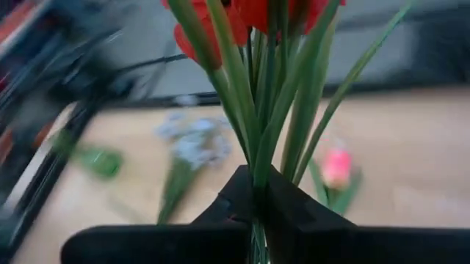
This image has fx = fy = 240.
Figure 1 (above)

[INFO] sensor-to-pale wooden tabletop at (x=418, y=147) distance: 27.8 cm
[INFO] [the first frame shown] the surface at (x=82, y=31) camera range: 328.5 cm
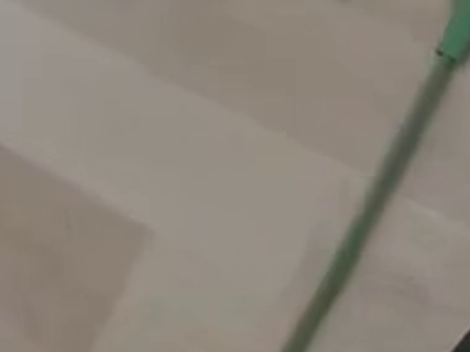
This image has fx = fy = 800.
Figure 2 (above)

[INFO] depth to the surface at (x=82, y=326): 27.3 cm
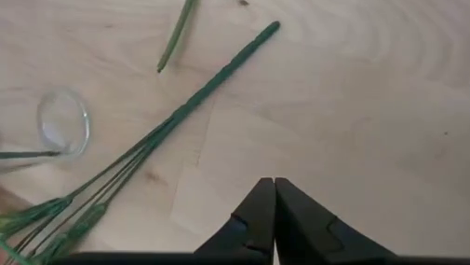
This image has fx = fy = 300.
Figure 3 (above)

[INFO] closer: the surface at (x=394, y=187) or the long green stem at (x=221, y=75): The surface at (x=394, y=187)
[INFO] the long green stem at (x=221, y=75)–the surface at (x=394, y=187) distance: 11.7 cm
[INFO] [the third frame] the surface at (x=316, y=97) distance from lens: 16.6 cm
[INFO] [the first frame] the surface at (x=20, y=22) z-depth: 233.4 cm
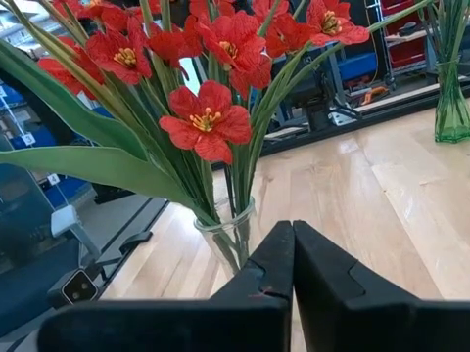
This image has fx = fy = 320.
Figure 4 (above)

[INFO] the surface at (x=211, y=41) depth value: 14.0 cm
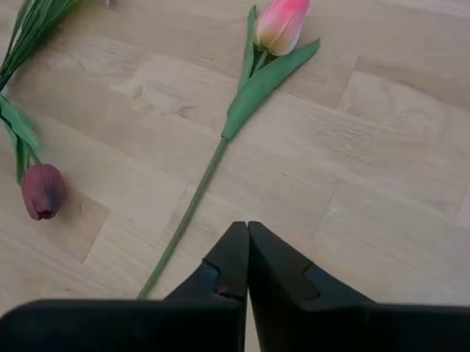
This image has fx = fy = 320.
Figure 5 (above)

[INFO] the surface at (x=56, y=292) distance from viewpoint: 24.3 cm
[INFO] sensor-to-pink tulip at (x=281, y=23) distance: 22.2 cm
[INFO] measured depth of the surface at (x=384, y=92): 22.9 cm
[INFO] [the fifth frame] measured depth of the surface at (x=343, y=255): 20.7 cm
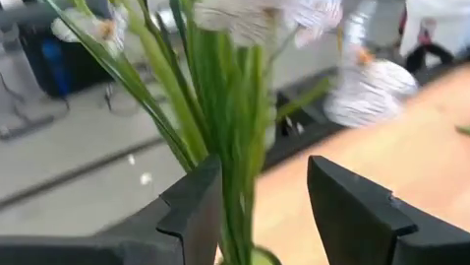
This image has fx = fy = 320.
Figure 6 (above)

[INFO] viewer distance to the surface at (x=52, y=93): 216.2 cm
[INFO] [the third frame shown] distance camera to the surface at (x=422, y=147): 15.1 cm
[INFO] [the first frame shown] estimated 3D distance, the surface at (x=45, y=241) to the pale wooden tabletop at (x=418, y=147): 67.5 cm
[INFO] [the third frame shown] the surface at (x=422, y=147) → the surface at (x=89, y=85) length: 21.9 cm
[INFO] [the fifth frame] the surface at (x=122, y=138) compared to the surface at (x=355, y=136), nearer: The surface at (x=355, y=136)
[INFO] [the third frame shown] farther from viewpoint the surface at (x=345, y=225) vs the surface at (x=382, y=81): The surface at (x=382, y=81)
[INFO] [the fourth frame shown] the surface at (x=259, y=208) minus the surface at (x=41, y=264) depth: -100.0 cm
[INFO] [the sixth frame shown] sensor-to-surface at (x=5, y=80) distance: 239.5 cm
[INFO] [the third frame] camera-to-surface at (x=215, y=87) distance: 18.7 cm
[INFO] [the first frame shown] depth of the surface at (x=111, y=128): 57.6 cm
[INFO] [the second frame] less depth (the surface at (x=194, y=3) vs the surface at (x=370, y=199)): The surface at (x=370, y=199)
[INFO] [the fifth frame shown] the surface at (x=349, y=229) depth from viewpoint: 21.0 cm
